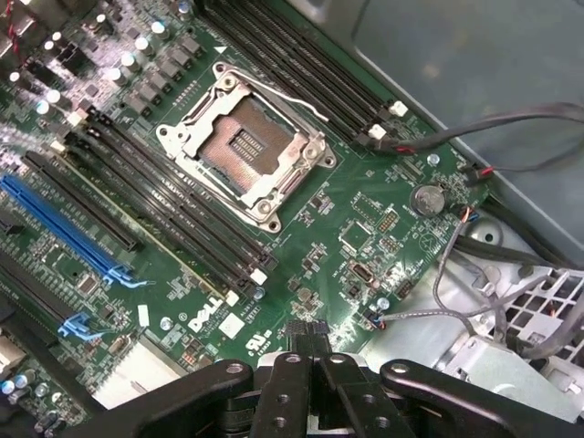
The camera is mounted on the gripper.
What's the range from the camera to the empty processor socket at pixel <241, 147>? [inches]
9.2 in.

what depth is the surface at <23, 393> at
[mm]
223 mm.

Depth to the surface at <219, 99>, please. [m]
0.232 m.

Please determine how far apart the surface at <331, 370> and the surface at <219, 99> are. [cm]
18.6 cm.

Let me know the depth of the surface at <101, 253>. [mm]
226 mm.

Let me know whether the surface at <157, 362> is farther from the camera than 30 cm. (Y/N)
N.

